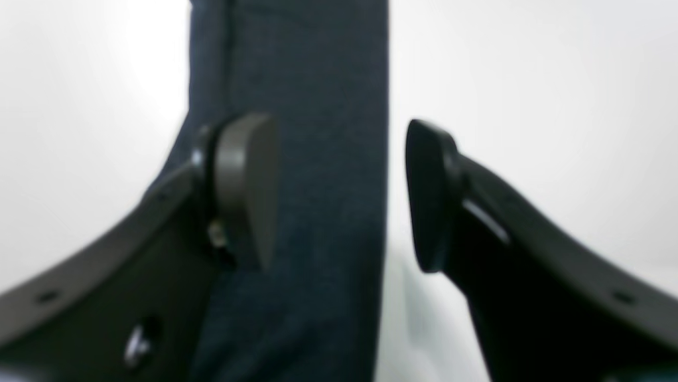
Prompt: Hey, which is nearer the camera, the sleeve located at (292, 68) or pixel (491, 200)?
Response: Pixel (491, 200).

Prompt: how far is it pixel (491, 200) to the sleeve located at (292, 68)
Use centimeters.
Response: 13.0 cm.

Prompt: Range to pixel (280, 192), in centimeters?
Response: 17.3 cm.

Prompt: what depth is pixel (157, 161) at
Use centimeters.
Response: 17.9 cm.

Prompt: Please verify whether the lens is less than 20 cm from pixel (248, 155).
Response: Yes.

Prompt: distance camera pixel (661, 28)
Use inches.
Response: 6.4 in.

